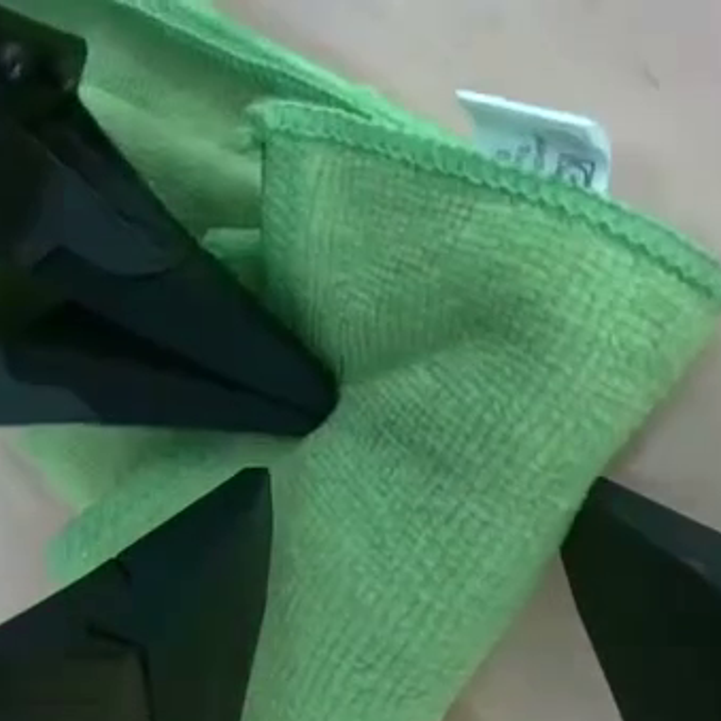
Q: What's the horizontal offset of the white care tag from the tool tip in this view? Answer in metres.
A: right: 0.016 metres
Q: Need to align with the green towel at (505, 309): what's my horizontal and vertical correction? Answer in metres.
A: right: 0.009 metres and up: 0.031 metres
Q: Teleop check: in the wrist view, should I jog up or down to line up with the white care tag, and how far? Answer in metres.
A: up: 0.053 metres
